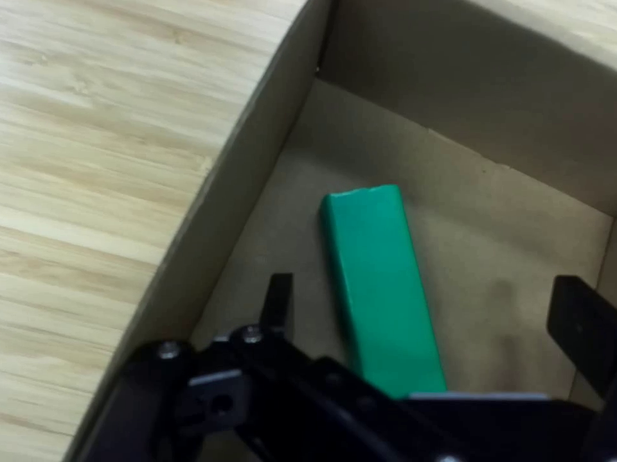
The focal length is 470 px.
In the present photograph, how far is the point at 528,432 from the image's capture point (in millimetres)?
85

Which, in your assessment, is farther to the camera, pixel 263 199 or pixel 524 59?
pixel 263 199

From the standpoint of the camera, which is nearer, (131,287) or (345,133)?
(131,287)

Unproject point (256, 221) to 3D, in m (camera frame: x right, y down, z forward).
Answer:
(-0.019, -0.004, 0.177)

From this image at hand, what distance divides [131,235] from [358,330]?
3.43 inches

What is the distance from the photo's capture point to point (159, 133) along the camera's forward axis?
0.594 feet

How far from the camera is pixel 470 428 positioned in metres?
0.086

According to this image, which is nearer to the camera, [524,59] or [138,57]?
[524,59]

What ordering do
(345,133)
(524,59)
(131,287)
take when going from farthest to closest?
1. (345,133)
2. (131,287)
3. (524,59)

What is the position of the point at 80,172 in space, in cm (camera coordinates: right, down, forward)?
(-8.2, -2.1, 17.5)

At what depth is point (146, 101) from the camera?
184mm

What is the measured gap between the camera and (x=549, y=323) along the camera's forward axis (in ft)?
0.515

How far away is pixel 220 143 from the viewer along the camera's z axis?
183 millimetres

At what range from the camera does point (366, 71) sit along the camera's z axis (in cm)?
17.3

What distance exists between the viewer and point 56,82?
0.596 ft

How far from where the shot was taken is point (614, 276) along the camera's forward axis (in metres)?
0.184

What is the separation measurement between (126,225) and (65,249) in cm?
2.1

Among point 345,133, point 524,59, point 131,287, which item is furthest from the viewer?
point 345,133

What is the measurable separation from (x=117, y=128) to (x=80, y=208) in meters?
0.033

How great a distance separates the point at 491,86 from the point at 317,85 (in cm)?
6.9

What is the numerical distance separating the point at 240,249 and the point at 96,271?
4.9 centimetres

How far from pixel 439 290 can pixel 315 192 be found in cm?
6.1

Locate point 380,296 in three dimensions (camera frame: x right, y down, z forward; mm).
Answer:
(25, 23, 160)
